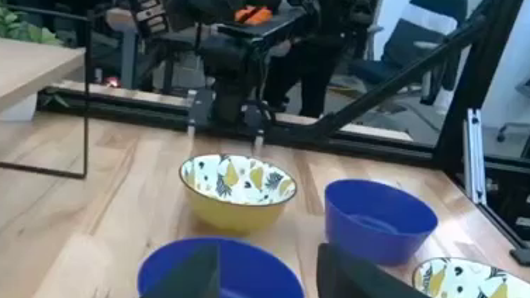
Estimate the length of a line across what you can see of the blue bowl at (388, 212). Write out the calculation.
True span ≈ 10.3 cm
Opposite edges: (326, 205), (424, 238)
Span in pixels = √((424 − 326)² + (238 − 205)²) = 103 px
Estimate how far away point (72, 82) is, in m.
0.90
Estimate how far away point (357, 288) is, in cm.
8.2
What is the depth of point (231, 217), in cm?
46.8
